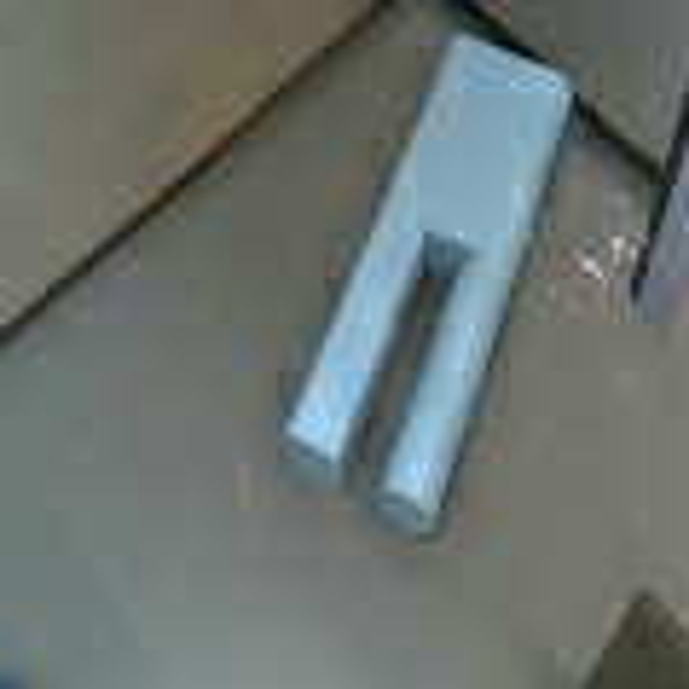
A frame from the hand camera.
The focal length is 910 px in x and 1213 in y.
The surface at column 535, row 309 lies at roughly 33 centimeters from the camera.
The surface at column 327, row 570 lies at roughly 30 centimeters from the camera.
The surface at column 205, row 657 lies at roughly 29 centimeters from the camera.
The surface at column 332, row 564 lies at roughly 30 centimeters from the camera.
The surface at column 616, row 269 lies at roughly 34 centimeters from the camera.
